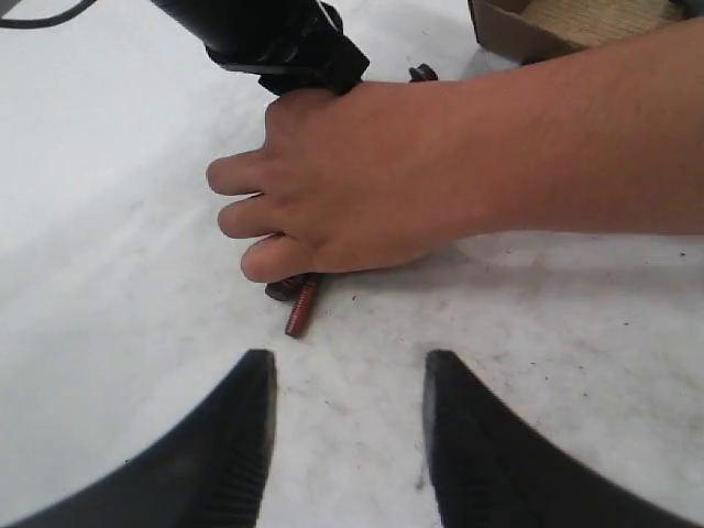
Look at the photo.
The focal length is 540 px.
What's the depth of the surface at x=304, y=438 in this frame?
It's roughly 26cm from the lens.
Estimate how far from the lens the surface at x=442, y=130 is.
Around 20cm.
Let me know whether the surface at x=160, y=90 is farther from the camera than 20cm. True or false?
True.
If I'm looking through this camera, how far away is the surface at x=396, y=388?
Depth: 25cm.
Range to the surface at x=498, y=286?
It's roughly 26cm from the lens.
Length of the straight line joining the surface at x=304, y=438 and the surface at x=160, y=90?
Roughly 30cm in a straight line.
